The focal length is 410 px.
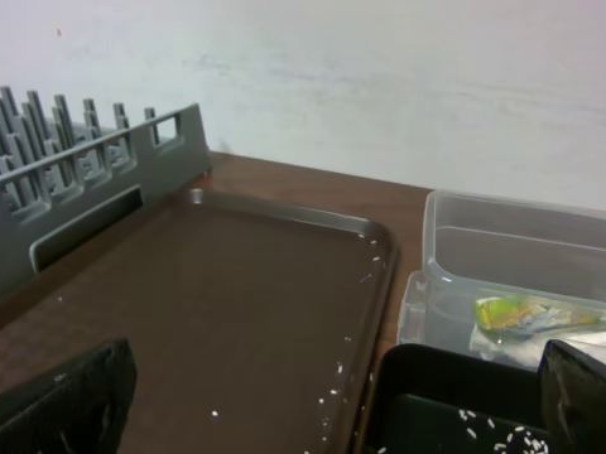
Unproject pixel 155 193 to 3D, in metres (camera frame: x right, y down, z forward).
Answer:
(-0.186, -0.043, 0.533)

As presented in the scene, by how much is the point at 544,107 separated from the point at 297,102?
33.2 centimetres

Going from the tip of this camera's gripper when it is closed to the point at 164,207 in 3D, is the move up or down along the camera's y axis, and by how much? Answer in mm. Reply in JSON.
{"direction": "up", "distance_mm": 59}

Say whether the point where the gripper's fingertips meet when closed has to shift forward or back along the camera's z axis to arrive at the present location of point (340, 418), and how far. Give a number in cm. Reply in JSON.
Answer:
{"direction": "forward", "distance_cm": 17.6}

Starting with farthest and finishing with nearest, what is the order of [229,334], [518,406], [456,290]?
[229,334], [518,406], [456,290]

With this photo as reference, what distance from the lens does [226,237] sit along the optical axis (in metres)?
0.463

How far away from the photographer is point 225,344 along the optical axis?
328mm

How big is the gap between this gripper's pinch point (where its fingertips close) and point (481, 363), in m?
0.208

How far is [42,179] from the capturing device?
1.267 ft

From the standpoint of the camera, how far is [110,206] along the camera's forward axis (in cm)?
46.4

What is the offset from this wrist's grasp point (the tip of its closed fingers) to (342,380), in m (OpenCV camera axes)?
(0.023, 0.078, 0.204)

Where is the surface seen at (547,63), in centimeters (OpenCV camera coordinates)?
(29.3, -19.6, 46.7)

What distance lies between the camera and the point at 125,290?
0.383 m

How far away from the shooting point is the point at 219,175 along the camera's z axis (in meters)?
0.613

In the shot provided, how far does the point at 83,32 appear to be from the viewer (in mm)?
691

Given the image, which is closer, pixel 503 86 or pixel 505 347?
pixel 505 347

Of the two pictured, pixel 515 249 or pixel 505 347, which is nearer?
pixel 505 347

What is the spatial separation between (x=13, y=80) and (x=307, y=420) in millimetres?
849

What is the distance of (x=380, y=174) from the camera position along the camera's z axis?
1.980ft

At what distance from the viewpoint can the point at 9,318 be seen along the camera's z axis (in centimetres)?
34.7

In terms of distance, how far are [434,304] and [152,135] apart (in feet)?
1.326

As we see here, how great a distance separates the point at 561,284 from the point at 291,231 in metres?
0.280

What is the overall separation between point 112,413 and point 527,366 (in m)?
0.281

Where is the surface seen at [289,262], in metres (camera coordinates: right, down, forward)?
(-0.013, 0.037, 0.424)

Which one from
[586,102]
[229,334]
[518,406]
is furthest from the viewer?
[586,102]

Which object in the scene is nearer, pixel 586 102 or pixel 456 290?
pixel 456 290

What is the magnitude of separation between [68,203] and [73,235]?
33 mm
